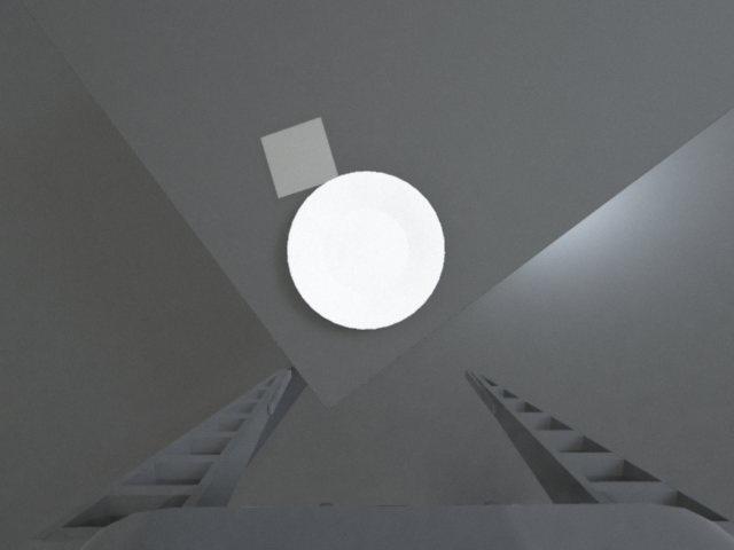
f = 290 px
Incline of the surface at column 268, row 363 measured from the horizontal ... 0 degrees
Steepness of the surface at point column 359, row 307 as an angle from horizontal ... 24 degrees
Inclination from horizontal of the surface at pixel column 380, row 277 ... 0 degrees
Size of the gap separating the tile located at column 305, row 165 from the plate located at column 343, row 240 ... 0.02 m
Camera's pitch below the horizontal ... 86 degrees
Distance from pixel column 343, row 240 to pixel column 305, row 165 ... 0.13 m
